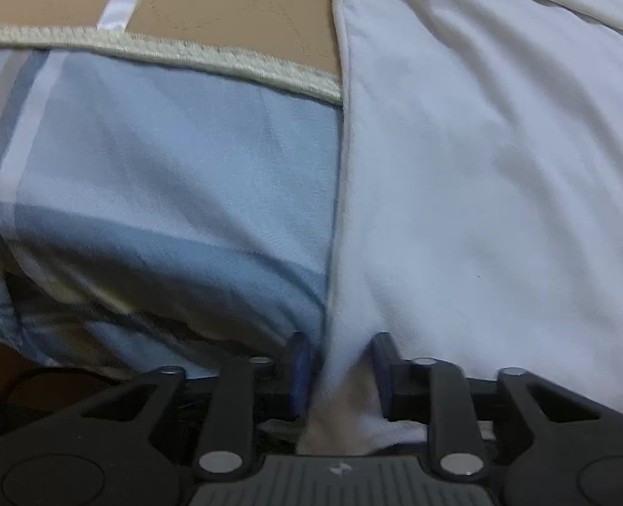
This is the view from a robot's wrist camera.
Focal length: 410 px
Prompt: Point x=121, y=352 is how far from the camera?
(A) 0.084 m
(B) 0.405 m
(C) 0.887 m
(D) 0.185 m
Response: D

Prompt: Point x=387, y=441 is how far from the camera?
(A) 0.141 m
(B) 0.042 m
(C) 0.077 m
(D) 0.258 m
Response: A

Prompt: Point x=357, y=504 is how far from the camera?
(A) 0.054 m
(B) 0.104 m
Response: A

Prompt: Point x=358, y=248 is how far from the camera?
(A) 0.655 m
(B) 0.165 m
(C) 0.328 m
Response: B

